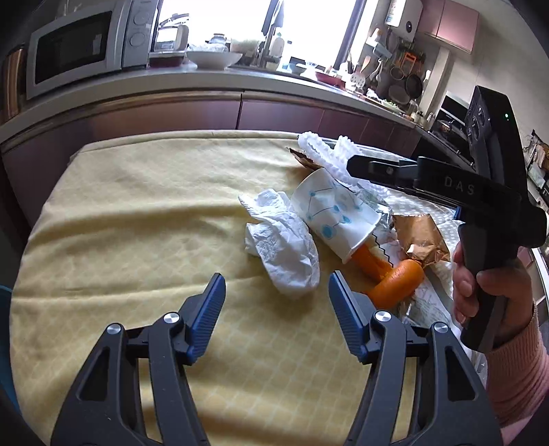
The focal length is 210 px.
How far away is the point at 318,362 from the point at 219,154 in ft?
0.85

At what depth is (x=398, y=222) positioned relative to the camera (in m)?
0.22

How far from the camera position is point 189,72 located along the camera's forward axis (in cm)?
36.9

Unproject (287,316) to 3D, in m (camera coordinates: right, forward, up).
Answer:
(0.008, 0.137, -0.066)

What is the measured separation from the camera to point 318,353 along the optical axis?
0.399 feet

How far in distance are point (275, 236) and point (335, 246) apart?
51 millimetres

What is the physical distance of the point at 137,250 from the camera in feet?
0.46

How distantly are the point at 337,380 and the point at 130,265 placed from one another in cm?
16.8

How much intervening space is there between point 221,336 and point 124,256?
0.10 metres

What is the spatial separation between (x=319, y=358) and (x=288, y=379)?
27 mm

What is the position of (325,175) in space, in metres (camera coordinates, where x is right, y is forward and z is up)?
(0.045, 0.189, 0.043)

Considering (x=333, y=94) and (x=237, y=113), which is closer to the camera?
(x=237, y=113)

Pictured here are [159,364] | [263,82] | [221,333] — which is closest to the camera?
[159,364]

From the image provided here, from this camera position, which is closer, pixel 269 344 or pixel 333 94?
pixel 269 344

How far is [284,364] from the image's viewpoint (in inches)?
4.38

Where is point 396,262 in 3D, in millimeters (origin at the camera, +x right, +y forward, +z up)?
(132, 204, -45)

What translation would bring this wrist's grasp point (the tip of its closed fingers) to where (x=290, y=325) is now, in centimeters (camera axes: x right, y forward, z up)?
(0.9, 0.2, -3.6)

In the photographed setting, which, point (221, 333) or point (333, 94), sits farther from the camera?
point (333, 94)

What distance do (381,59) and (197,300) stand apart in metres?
1.93

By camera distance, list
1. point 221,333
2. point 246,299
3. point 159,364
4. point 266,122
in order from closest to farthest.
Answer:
point 159,364 → point 221,333 → point 246,299 → point 266,122

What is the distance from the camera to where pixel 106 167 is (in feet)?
0.63

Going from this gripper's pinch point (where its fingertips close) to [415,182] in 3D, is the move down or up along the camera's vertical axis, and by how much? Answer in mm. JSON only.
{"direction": "up", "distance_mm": 58}

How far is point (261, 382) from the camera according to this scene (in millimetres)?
99

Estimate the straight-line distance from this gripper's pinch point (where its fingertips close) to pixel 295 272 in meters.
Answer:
0.02

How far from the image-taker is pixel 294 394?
0.10 m

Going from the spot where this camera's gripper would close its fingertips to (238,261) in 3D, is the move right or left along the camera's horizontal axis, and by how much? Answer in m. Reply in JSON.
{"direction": "left", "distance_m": 0.029}

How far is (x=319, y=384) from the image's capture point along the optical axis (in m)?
0.10
